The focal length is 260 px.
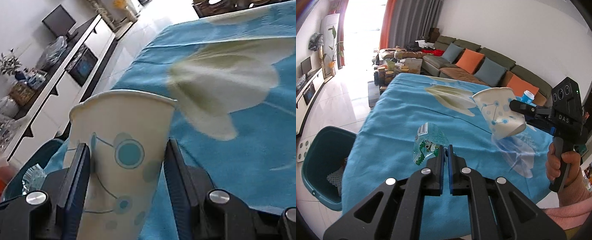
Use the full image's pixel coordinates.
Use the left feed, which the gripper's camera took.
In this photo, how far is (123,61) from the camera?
8.152 ft

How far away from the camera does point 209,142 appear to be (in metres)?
0.222

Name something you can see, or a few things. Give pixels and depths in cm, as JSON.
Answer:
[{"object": "paper cup", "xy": [122, 169], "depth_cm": 10.6}]

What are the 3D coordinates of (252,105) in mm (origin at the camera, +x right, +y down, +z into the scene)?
(93, -11, 217)

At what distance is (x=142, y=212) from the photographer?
0.113 meters

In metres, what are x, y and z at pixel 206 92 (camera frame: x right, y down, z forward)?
(0.060, -0.027, 0.261)

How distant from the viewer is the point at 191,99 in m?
0.270

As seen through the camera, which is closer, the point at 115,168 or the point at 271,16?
the point at 115,168

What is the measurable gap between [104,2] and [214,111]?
3.277m

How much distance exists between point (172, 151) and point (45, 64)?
241.8cm

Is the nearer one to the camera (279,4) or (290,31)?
(290,31)

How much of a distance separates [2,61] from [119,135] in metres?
2.239

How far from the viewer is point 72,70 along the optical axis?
219.2cm

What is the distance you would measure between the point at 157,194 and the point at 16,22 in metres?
2.563

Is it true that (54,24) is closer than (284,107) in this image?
No

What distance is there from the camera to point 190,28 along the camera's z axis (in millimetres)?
383

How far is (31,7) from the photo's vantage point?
2391 millimetres

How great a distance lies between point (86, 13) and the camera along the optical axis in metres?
3.081
